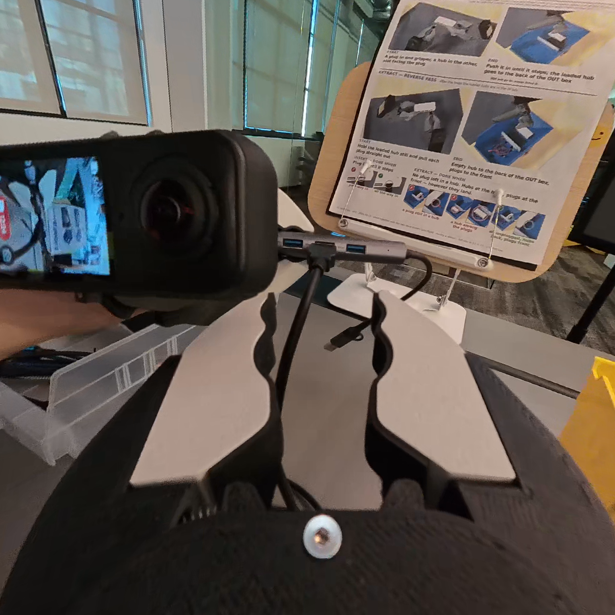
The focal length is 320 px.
The spot at x=425, y=409 lies at roughly 7.4 centimetres from the camera.
As the crow flies, the spot at x=258, y=134 to the spot at x=41, y=121 is 251.0 centimetres.
When the spot at x=406, y=186 and the spot at x=258, y=134 are compared by camera distance, the farther is the spot at x=258, y=134.
The nearer to the camera, of the spot at x=450, y=411 and the spot at x=24, y=98, is the spot at x=450, y=411.
In camera coordinates, the spot at x=41, y=121 has a depth of 234.9 centimetres.
